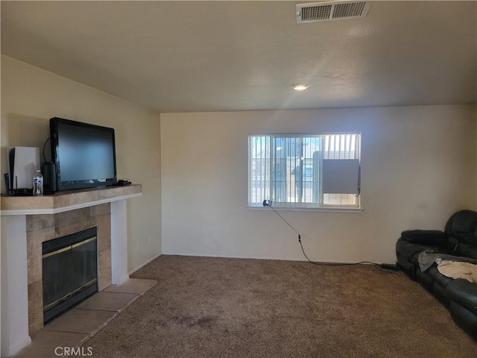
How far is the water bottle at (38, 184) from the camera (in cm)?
227.7
